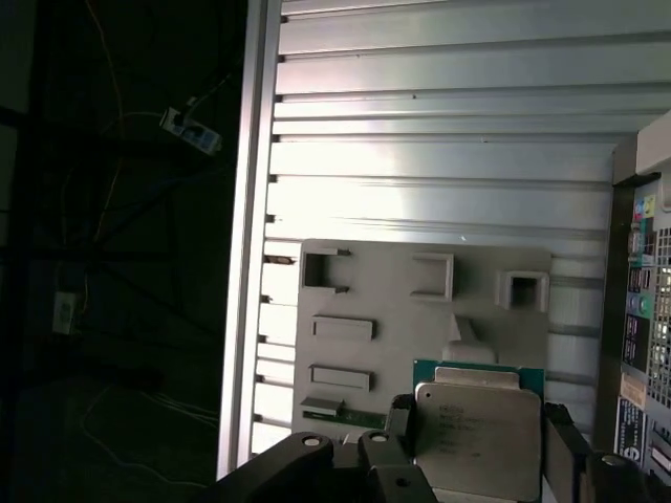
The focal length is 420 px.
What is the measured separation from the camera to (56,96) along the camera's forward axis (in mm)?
1530

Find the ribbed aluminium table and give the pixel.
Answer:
(441, 125)

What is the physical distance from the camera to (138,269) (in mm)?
1412

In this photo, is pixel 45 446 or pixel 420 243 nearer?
pixel 420 243

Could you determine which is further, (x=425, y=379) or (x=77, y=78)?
(x=77, y=78)

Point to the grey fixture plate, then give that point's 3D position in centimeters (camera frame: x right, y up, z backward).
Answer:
(367, 283), at (3.1, -2.2, -37.8)

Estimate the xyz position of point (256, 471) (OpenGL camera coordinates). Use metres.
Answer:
(-0.020, -0.054, -0.105)

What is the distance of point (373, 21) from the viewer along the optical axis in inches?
15.21

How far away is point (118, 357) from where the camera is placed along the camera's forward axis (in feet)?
4.74

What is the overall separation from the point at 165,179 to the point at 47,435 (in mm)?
1064

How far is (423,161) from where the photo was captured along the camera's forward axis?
37.2cm

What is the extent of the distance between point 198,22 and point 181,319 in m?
0.98

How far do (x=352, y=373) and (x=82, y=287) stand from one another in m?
1.45

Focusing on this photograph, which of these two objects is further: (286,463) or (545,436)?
(545,436)

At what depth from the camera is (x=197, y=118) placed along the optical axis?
4.452 ft

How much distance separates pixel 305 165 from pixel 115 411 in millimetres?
1425

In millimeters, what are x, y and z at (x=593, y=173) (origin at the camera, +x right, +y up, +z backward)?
(212, 70, -334)

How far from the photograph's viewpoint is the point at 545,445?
0.15 metres

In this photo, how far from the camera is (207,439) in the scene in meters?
1.35

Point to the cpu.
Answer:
[477,430]
